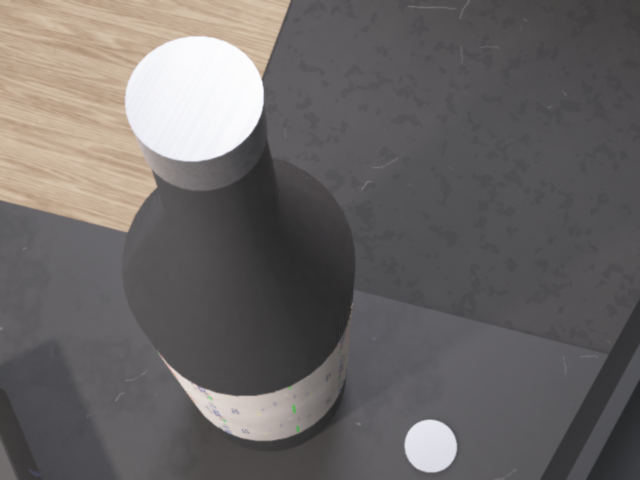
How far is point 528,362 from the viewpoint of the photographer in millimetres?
505

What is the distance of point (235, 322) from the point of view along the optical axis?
296mm

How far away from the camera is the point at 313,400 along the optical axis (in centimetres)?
40.2

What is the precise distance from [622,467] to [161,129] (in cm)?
34.9

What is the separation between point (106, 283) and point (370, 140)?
159mm

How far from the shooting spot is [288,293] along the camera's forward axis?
0.970ft

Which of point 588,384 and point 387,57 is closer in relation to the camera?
point 588,384

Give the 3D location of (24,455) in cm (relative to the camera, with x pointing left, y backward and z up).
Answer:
(13.9, -47.4, -10.1)

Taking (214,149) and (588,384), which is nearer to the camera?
(214,149)

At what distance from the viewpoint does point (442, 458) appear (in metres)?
0.488

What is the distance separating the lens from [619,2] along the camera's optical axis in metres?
0.574

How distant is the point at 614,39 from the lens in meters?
0.567

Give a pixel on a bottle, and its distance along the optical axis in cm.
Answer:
(235, 252), 27.2 cm

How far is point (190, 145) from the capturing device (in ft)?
0.708

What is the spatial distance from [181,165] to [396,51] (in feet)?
1.201

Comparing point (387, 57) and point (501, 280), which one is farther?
point (387, 57)

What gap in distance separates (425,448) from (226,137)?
1.011 feet

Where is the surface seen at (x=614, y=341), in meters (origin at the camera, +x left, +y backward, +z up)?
(-0.149, -0.510, -0.051)
